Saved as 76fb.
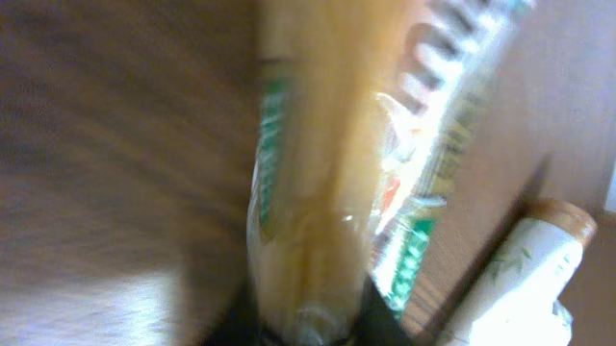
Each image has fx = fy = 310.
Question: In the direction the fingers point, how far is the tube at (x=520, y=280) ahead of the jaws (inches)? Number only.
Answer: 4

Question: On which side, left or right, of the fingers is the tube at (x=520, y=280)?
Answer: right

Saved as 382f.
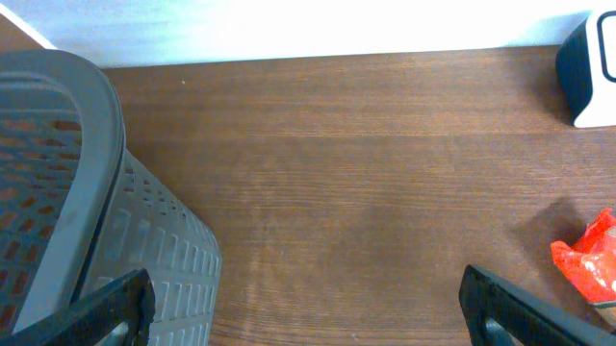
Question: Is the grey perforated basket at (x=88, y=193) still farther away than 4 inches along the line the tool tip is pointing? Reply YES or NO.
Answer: NO.

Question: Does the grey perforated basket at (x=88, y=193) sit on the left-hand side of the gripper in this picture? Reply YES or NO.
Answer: YES.

